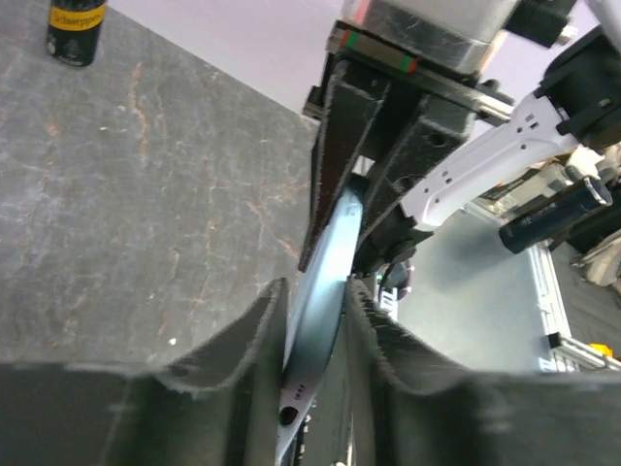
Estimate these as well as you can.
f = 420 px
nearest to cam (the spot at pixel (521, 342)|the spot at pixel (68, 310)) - The spot at pixel (68, 310).
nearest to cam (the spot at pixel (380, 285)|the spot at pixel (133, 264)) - The spot at pixel (133, 264).
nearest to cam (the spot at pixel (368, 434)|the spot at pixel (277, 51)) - The spot at pixel (368, 434).
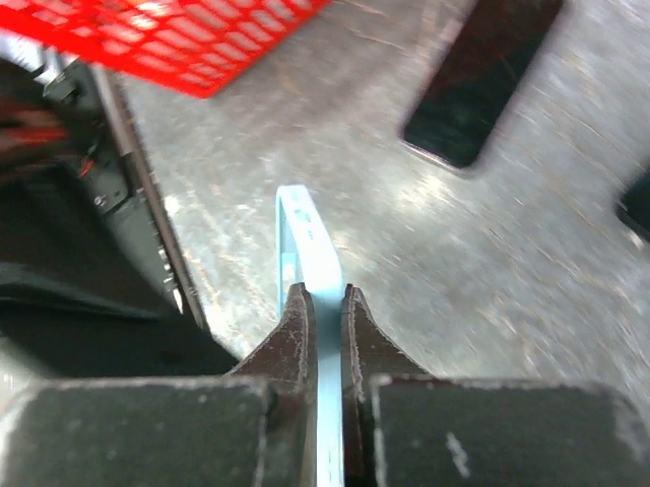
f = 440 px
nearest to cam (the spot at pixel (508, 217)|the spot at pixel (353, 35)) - The spot at pixel (508, 217).
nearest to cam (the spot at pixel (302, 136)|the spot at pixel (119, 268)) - The spot at pixel (119, 268).
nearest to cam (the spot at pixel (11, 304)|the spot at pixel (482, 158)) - The spot at pixel (11, 304).
